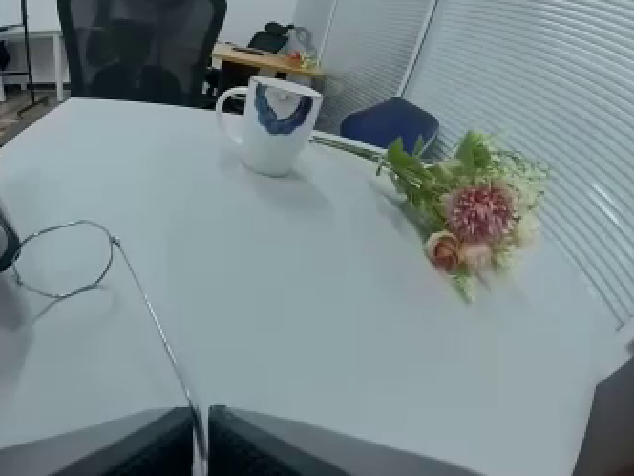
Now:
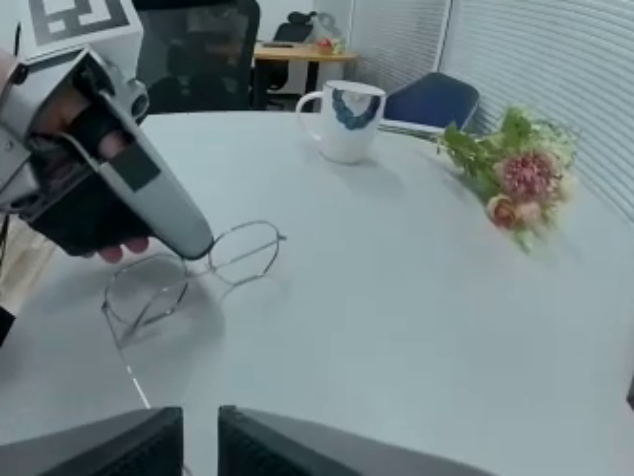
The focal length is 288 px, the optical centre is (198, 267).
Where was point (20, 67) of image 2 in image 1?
out of view
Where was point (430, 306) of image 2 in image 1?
[321, 375]
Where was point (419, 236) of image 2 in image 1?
[331, 272]
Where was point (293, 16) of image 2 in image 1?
[270, 26]
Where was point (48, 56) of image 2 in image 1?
out of view
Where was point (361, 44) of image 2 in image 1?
[332, 63]
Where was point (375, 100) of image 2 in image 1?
[305, 101]
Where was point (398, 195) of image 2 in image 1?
[318, 218]
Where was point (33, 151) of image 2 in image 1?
out of view
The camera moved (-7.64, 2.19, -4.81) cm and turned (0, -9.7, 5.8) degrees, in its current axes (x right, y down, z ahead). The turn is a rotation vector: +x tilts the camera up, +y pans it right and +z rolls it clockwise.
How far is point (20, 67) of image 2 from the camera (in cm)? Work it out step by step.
Match in image 1: out of view, so can't triangulate
Estimated depth ≈ 12.3 cm
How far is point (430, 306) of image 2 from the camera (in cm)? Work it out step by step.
Match in image 1: (321, 375)
Lens distortion: too large to triangulate
Estimated depth ≈ 18.3 cm
